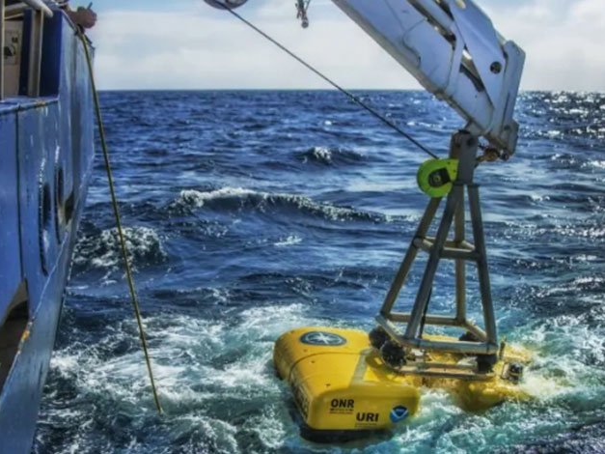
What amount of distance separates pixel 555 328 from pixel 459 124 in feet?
201

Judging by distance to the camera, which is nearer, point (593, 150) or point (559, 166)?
point (559, 166)

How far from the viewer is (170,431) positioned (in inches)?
289

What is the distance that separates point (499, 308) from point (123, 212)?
10377 mm

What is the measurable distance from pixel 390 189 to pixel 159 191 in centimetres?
747

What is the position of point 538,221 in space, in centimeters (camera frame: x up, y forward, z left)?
(13, 1852, -598)

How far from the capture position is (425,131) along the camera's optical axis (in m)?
55.1

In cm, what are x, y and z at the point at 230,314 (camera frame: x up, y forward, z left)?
(-132, 1110, 109)

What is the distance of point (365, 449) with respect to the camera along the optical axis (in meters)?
6.84

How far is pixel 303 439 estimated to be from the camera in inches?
272

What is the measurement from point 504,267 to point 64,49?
9.22 meters

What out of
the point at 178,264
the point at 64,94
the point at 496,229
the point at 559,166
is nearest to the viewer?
the point at 64,94

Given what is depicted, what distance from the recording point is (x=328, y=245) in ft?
51.8

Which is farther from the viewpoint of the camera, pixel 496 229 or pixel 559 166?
pixel 559 166

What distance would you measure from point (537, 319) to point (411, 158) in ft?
80.0

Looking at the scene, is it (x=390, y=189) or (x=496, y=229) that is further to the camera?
(x=390, y=189)

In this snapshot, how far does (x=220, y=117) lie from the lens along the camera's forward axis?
6713 cm

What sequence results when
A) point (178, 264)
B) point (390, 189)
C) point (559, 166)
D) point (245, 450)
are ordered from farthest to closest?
point (559, 166) > point (390, 189) > point (178, 264) > point (245, 450)

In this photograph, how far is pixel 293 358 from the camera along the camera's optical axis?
7.54 m

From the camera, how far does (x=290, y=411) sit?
750 cm

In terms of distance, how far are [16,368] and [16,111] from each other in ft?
5.66

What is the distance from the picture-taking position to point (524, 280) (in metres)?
13.1

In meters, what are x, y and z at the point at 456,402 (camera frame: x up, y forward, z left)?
(-1.78, 7.44, -1.57)
